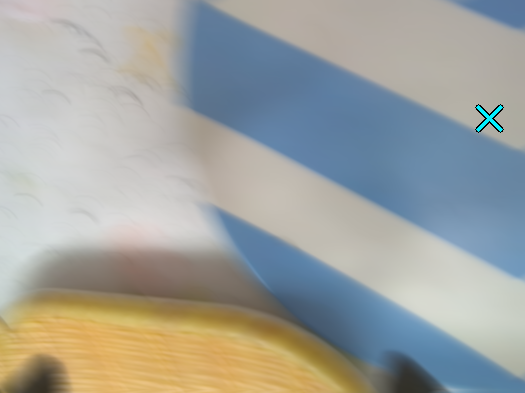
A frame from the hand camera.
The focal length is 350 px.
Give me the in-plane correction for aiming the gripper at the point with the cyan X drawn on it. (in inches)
right by 3.5, up by 2.1

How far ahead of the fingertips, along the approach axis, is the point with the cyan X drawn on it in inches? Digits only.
1.9

